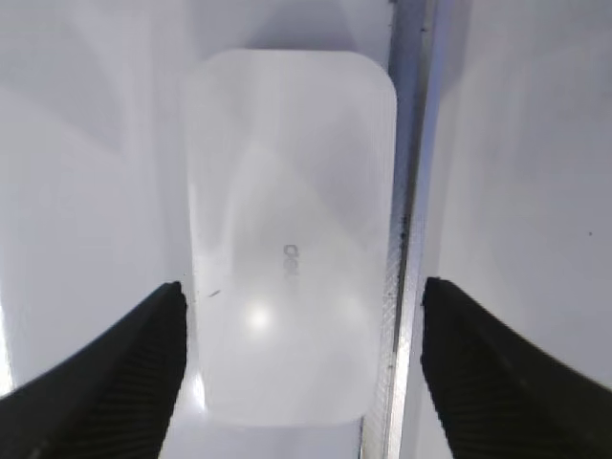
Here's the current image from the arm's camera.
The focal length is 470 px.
Query: does the frame strip at (407,192) fall within 120 mm of gripper tips
Yes or no?
Result: Yes.
